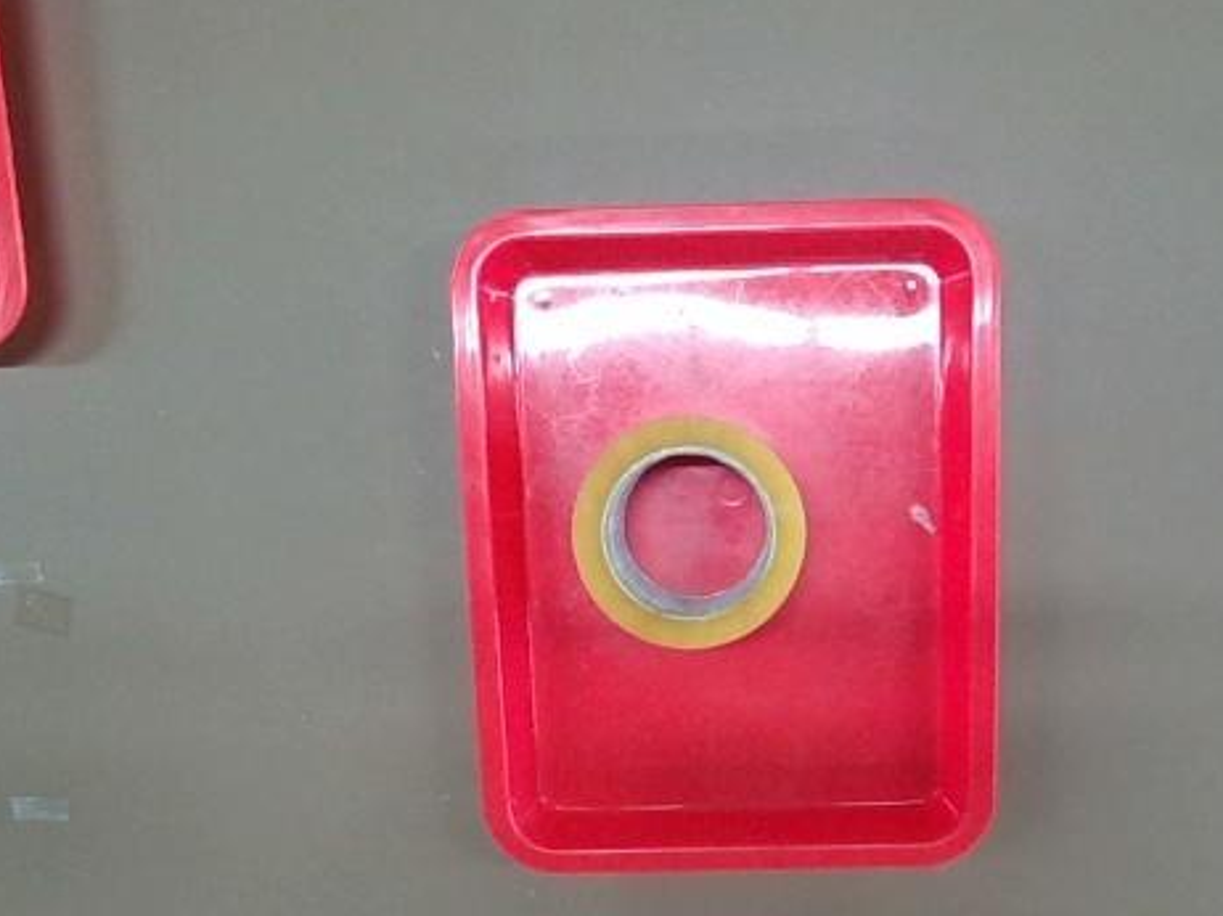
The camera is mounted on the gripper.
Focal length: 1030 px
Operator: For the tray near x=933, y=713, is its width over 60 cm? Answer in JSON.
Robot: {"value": false}
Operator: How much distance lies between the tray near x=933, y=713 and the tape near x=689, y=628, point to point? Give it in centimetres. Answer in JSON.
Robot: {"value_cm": 14.6}
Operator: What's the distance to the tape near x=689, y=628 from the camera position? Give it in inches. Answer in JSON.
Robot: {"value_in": 19.3}
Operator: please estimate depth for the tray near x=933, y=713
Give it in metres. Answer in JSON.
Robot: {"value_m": 0.546}
